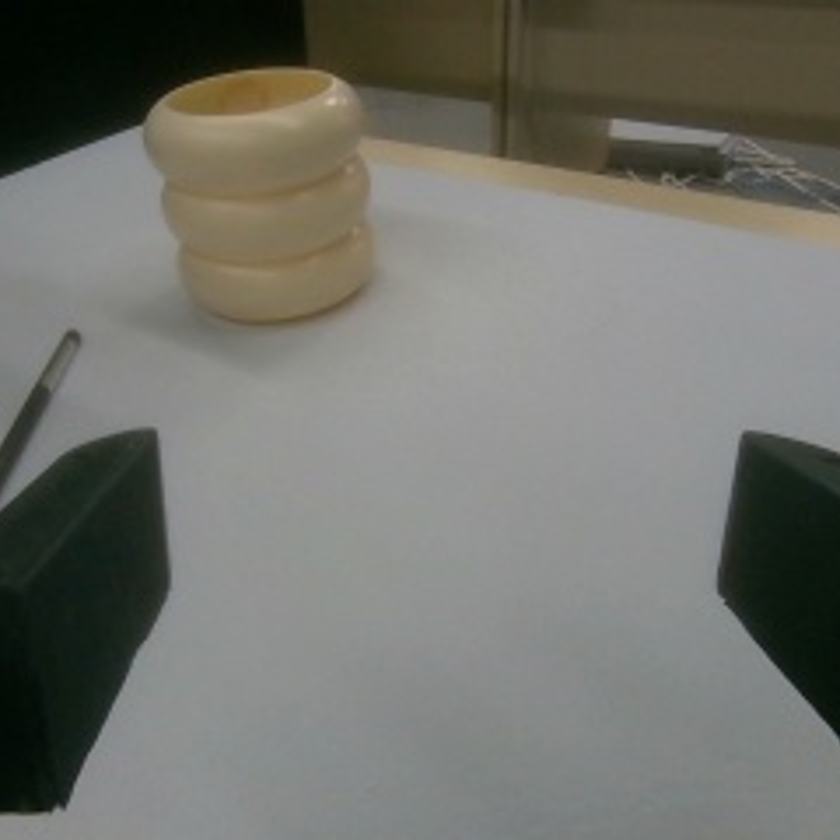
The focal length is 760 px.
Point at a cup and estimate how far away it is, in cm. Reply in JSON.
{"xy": [253, 131], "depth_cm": 32.0}
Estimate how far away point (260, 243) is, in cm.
34.6
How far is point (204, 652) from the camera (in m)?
0.225
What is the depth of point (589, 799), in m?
0.182
